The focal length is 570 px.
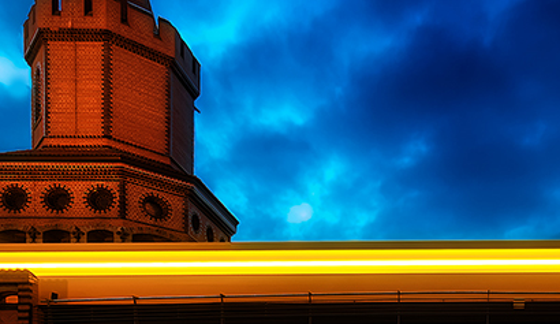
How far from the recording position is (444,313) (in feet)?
49.0

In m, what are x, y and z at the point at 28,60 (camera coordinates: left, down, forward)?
(9.43, -3.92, 26.36)

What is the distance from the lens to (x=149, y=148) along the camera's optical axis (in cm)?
2440

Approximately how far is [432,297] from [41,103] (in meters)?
17.1

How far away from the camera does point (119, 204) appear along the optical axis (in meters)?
22.7

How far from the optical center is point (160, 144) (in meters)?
24.7

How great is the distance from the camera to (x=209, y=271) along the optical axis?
17637 mm

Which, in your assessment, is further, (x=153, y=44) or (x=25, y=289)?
(x=153, y=44)

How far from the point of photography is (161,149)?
2471 cm

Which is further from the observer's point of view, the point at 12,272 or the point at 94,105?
the point at 94,105

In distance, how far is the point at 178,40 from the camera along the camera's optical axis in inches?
1047

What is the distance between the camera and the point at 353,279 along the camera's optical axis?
54.9ft

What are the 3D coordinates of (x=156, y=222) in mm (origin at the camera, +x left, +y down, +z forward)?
(4260, 2328, 23227)

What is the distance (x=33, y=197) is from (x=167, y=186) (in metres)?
4.37

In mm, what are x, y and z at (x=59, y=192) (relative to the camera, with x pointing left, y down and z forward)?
(7415, 1170, 23185)

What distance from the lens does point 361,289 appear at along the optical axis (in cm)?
1663

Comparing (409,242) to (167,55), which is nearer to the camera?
(409,242)

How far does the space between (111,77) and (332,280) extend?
12468 mm

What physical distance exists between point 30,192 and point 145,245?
7.73 metres

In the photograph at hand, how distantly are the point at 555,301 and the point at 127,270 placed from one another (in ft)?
40.0

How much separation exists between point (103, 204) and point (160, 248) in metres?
6.07
